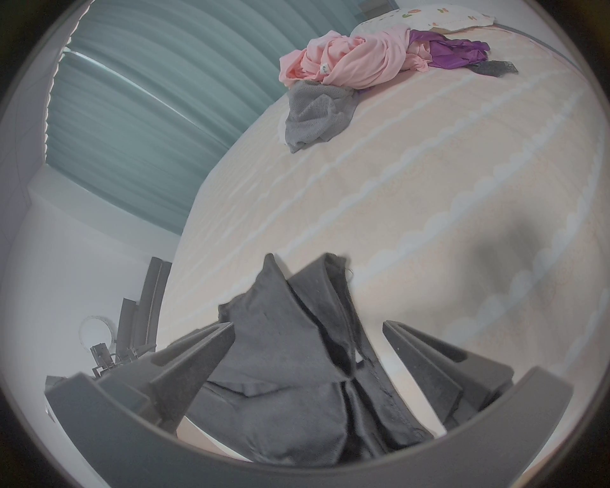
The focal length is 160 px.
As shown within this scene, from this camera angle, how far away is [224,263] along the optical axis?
0.318 metres

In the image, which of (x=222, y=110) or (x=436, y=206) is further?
(x=222, y=110)

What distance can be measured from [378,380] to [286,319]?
0.106 meters

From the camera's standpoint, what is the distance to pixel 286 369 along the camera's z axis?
0.468 feet

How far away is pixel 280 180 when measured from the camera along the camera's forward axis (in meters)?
0.294

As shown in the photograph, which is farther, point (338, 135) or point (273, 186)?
point (273, 186)

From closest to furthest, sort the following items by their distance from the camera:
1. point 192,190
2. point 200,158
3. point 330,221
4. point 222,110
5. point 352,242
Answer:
1. point 352,242
2. point 330,221
3. point 222,110
4. point 200,158
5. point 192,190

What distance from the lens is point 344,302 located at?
13.6cm

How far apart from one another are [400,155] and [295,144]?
0.188 metres

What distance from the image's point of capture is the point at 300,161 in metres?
0.279

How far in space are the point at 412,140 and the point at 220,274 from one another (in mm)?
384

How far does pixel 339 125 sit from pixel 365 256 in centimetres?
22.2

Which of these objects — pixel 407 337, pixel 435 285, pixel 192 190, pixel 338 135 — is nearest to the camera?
pixel 407 337

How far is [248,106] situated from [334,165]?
1.370 m

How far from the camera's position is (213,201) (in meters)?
0.607

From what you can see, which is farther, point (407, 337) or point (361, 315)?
point (361, 315)

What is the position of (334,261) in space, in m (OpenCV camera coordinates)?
(0.028, 0.017, 0.155)

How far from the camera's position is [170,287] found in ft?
2.207

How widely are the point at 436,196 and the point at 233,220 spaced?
0.381 metres

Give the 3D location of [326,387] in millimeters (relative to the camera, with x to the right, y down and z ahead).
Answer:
(19, 121, 111)

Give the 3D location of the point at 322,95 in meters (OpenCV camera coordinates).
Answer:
(0.030, -0.255, 0.223)

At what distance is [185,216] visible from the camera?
1894 mm

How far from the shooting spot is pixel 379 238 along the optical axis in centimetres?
14.2
